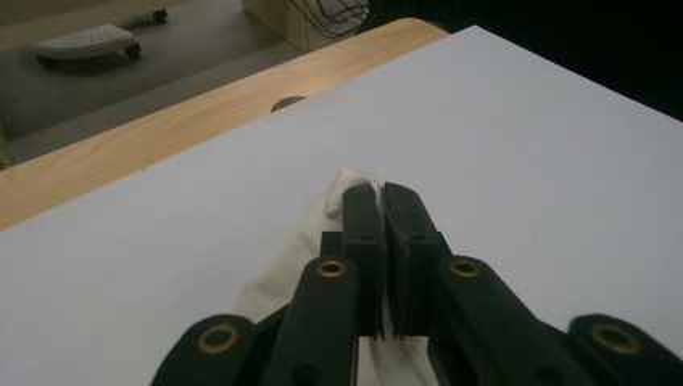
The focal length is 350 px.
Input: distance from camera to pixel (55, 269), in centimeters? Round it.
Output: about 21 centimeters
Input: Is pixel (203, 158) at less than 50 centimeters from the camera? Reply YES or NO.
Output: YES
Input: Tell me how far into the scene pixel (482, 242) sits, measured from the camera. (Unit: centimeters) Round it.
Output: about 22 centimeters
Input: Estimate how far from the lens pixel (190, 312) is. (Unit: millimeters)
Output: about 196 millimeters
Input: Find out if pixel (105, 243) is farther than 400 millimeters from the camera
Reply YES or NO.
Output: NO
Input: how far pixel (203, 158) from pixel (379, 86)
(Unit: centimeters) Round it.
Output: about 18 centimeters
